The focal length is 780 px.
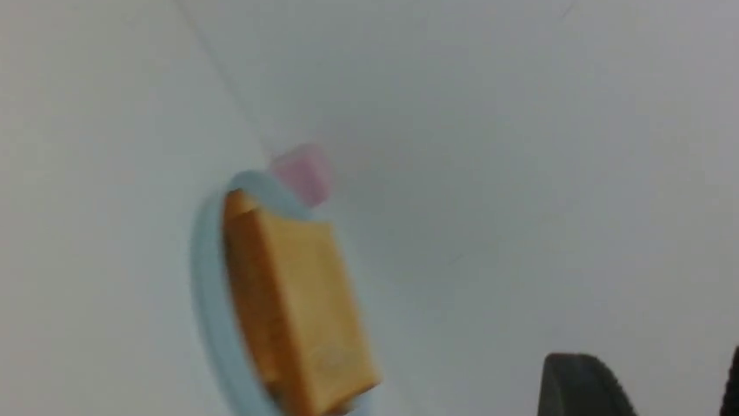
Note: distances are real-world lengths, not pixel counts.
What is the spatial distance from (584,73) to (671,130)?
3.10 inches

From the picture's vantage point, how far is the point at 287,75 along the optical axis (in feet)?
1.914

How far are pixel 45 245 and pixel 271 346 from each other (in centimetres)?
14.3

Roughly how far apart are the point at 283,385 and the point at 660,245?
1.119 ft

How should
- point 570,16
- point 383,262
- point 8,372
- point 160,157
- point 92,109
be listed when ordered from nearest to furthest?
point 8,372 → point 92,109 → point 160,157 → point 570,16 → point 383,262

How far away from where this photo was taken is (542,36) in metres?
0.565

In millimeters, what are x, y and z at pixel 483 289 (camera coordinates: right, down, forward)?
(93, 66, 637)

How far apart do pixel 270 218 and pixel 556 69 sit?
0.251 m

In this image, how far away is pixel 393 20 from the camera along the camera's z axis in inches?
22.29

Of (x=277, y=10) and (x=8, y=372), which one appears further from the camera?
(x=277, y=10)

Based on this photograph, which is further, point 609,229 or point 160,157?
point 609,229

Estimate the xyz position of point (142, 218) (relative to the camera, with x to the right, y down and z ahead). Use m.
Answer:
(-0.116, 0.005, 0.401)

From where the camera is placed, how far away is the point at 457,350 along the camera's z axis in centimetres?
65.9

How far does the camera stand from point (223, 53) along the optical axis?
58.1 centimetres

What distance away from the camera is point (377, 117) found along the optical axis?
591 millimetres

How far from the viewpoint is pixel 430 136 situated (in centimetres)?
59.4

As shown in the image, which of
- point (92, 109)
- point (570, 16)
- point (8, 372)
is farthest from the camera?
point (570, 16)

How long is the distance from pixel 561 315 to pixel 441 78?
0.220 meters

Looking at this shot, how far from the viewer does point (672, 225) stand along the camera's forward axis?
610mm

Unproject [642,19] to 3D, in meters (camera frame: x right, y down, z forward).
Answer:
(0.191, -0.132, 0.557)

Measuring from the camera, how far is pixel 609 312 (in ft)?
2.100

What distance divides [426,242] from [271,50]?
0.191 meters

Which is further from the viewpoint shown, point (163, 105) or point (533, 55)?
point (533, 55)
